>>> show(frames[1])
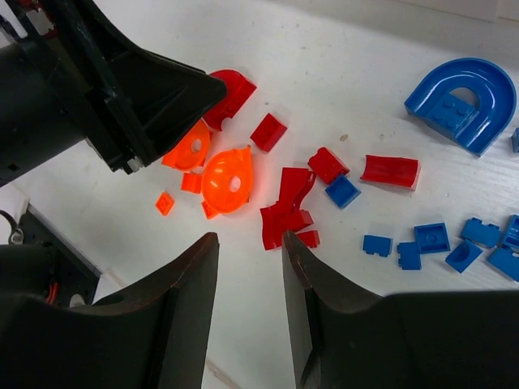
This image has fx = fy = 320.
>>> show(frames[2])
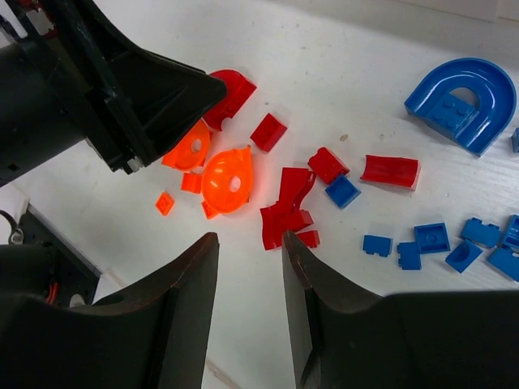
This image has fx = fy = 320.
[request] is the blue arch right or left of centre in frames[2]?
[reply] right
